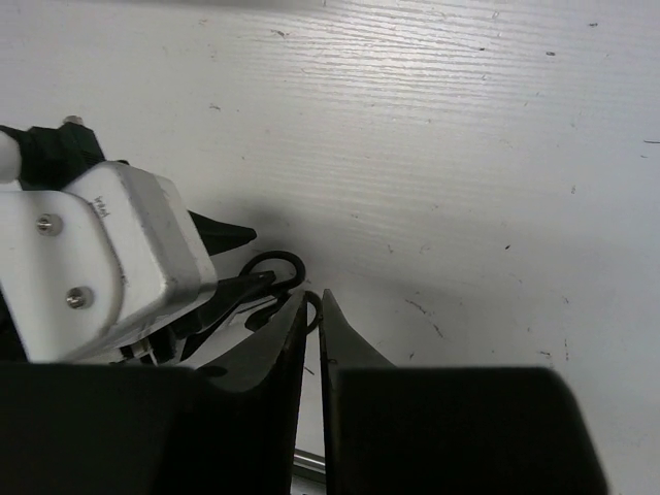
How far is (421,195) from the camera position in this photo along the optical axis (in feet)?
0.80

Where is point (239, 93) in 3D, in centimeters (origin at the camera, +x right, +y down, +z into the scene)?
(-5.7, -10.2, 25.5)

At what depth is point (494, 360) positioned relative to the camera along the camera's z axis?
261 mm

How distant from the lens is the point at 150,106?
0.894 ft

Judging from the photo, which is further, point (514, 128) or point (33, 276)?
point (514, 128)

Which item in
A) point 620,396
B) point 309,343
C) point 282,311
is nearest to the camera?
point 309,343

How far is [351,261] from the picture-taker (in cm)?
26.7

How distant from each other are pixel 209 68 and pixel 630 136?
246 mm

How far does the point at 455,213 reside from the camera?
0.796ft

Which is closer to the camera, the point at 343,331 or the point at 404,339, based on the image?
the point at 343,331

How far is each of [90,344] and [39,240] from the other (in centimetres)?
3.0

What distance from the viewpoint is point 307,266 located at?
0.902 feet

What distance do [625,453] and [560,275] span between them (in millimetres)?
127

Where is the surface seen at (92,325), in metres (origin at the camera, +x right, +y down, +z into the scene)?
(-0.063, 0.019, 0.106)

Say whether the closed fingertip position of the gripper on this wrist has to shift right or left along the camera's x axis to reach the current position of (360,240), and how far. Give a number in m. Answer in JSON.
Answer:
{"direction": "right", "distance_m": 0.026}

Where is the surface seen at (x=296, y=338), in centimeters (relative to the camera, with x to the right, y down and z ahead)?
(-0.8, 2.1, 9.8)

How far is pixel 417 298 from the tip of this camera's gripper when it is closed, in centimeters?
13.0

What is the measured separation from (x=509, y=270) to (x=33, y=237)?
0.23 meters

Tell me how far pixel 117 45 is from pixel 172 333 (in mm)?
207

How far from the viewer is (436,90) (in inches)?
8.95

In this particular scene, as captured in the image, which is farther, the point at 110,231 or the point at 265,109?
the point at 265,109

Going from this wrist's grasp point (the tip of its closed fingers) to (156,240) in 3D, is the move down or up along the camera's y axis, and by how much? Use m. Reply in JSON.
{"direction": "up", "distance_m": 0.020}

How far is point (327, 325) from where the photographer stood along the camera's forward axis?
110 mm

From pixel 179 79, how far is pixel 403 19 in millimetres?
146

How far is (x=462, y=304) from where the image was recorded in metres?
0.26

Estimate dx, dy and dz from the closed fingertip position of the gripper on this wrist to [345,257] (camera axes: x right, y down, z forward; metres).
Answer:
(0.017, -0.014, 0.117)

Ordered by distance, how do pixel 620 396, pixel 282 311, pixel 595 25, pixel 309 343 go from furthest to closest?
pixel 620 396 > pixel 595 25 > pixel 282 311 > pixel 309 343
